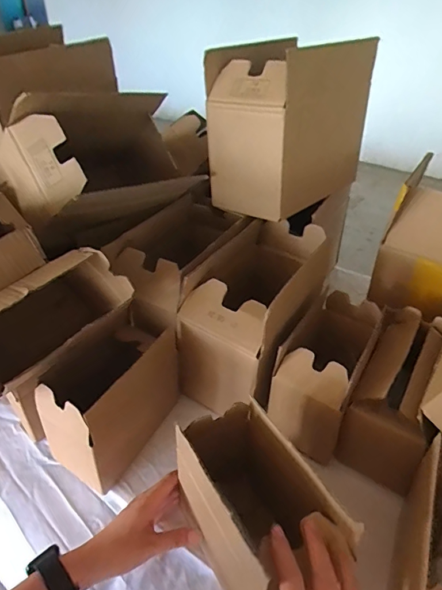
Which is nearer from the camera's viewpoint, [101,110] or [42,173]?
[42,173]

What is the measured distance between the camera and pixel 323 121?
0.613 meters

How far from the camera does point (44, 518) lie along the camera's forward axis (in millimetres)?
507

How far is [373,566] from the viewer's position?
1.613ft

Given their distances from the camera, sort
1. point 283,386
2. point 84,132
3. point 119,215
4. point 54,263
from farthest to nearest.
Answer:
1. point 84,132
2. point 119,215
3. point 283,386
4. point 54,263

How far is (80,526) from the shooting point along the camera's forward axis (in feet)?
1.625

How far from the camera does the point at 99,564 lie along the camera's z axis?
0.417m

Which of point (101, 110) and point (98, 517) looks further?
point (101, 110)

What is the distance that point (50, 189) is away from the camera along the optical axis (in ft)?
1.765

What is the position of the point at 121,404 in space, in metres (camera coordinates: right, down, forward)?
(-0.117, 0.128, 0.476)

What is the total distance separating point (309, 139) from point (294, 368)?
13.20 inches

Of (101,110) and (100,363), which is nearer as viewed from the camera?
(100,363)

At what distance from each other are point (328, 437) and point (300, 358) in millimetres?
108

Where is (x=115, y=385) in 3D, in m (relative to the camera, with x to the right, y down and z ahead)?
(-0.119, 0.103, 0.461)

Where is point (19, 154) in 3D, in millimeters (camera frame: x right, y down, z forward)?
(-302, -210, 611)

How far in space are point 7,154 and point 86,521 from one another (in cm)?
52.3

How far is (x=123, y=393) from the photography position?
0.476 m

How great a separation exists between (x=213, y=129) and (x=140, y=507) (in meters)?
0.522

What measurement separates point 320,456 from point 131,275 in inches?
14.15

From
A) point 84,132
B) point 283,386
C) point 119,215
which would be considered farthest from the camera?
point 84,132

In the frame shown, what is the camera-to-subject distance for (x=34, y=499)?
522mm

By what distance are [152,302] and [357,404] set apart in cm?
30.7

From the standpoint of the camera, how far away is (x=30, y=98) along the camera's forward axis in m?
0.520
